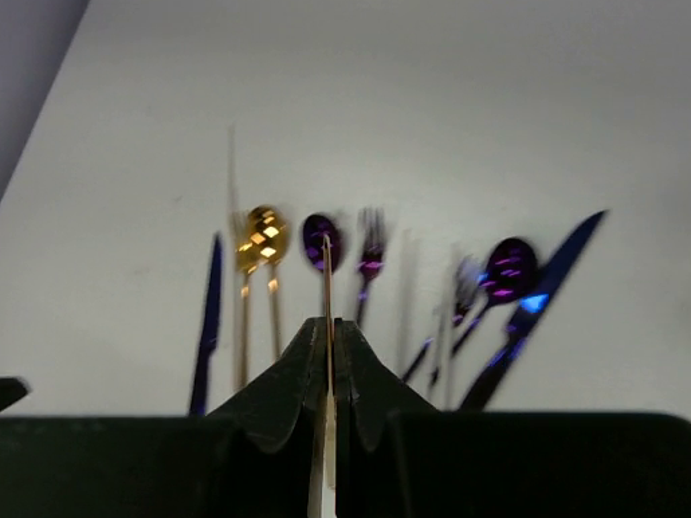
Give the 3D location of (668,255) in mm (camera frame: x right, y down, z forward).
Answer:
(229, -2, 378)

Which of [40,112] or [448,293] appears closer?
[448,293]

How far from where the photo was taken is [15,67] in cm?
67.6

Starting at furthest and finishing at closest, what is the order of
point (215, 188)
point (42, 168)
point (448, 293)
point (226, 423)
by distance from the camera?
point (42, 168) → point (215, 188) → point (448, 293) → point (226, 423)

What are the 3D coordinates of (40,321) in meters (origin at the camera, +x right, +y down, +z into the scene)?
(-0.348, 0.071, 0.590)

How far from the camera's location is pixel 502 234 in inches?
16.72

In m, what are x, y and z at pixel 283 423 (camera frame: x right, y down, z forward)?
(-0.009, 0.024, 0.076)

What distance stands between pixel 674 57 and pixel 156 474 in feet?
1.61

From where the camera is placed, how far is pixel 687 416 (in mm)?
350

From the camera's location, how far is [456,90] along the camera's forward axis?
471 mm

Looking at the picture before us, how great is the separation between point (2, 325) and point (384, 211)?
48.1 centimetres

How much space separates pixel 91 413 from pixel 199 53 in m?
0.41

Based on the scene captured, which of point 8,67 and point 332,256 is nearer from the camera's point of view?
point 332,256

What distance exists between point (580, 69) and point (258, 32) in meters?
0.33

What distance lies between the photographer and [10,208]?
66.1 cm

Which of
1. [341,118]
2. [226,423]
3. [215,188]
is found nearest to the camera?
[226,423]

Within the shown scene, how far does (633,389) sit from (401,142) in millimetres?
268

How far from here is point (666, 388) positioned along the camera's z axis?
35.9 cm

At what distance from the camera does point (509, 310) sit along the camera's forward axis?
40.8 cm

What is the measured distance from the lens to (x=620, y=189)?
401 mm

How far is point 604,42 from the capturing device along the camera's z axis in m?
0.43

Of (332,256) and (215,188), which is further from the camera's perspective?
(215,188)

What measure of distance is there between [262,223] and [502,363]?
0.24 meters
